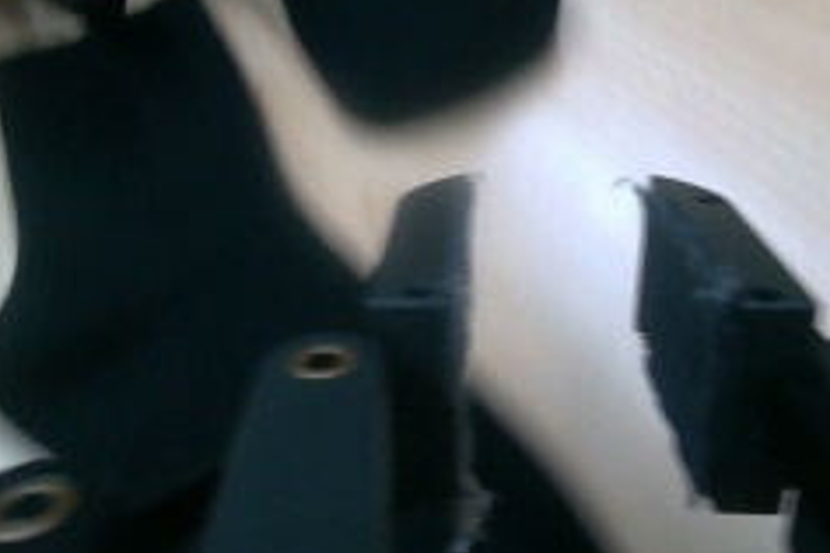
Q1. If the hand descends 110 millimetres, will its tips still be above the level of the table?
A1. No

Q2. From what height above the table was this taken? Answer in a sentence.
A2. The camera is at 169 millimetres.

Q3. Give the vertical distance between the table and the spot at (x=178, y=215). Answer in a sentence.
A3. Its height is 0 millimetres.

